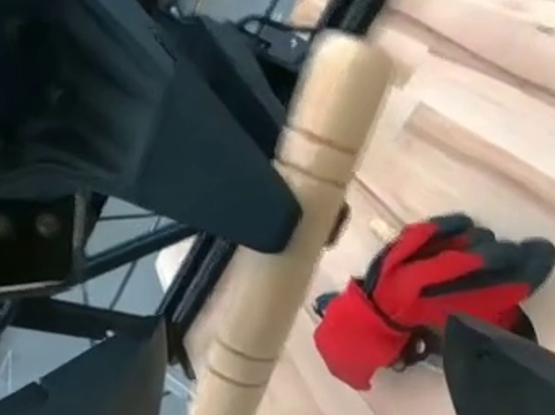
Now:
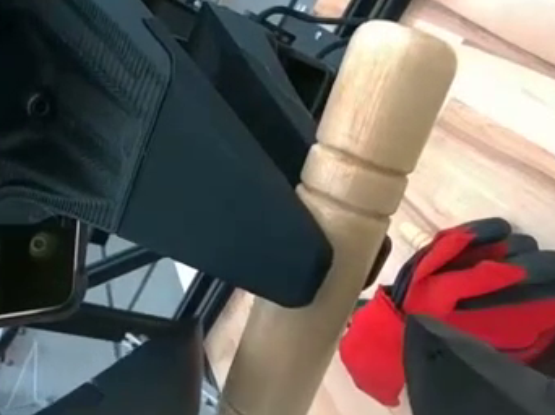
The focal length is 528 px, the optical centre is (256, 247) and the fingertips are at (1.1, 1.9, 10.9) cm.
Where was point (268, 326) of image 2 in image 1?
[250, 274]
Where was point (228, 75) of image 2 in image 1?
[217, 76]
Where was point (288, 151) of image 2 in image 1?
[264, 132]
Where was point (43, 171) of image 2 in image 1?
[65, 151]
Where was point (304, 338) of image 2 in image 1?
[280, 280]
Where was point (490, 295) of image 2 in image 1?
[452, 282]
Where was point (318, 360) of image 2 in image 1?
[293, 300]
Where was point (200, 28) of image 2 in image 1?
[194, 37]
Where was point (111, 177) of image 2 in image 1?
[123, 155]
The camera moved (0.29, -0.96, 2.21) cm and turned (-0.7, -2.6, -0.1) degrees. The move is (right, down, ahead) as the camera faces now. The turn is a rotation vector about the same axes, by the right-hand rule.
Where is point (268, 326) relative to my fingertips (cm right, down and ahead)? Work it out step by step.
Same point in image 1: (250, 274)
Lens distortion: small
With the camera's turn undone = (250, 274) rotated by (0.7, 2.6, 0.1) degrees = (274, 268)
Shift in y = 268 - 326 = -58 px
Pixels from centre = 268 - 247 = 21 px
Depth = (focal length * move down - pixels from centre * move ahead) / shift = (528 * (-0.96) - 21 * 2.21) / (-58) = (-506.88 - 46.41) / (-58) = -553.29 / (-58) = 9.5 cm
Right of the camera = (x - centre x) * depth / focal length = (268 - 256) * 9.5 / 528 = 0.2 cm
Down from the camera = (y - centre y) * depth / focal length = (326 - 247) * 9.5 / 528 = 1.4 cm
From the fingertips = (right, down, depth) - fingertips = (0.2, 1.4, 9.5) - (1.1, 1.9, 10.9) = (-0.9, -0.5, -1.4) cm
Would the fingertips close on that exact spot? yes
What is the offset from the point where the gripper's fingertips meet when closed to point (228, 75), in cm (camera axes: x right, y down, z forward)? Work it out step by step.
Same point in image 1: (217, 76)
Lens distortion: small, but the point shifts too little to triangulate reliably
Depth ≈ 11.9 cm
Right of the camera = (x - centre x) * depth / focal length = (228 - 256) * 11.9 / 528 = -0.6 cm
Down from the camera = (y - centre y) * depth / focal length = (75 - 247) * 11.9 / 528 = -3.9 cm
From the fingertips = (right, down, depth) - fingertips = (-0.6, -3.9, 11.9) - (1.1, 1.9, 10.9) = (-1.7, -5.8, 1.0) cm
Would the fingertips close on that exact spot? no
